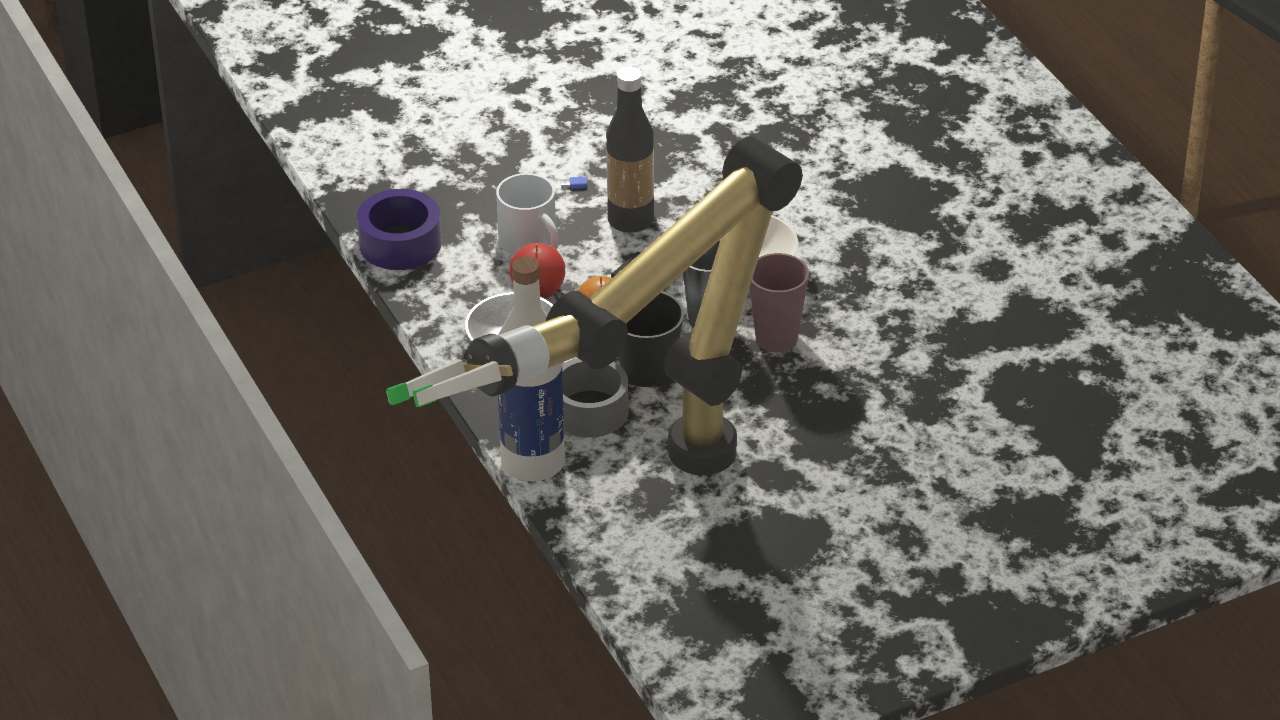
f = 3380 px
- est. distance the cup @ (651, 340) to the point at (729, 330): 18 centimetres
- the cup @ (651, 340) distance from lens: 406 centimetres
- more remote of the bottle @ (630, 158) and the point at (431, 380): the bottle @ (630, 158)
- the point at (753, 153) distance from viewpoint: 381 centimetres
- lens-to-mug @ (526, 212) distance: 426 centimetres
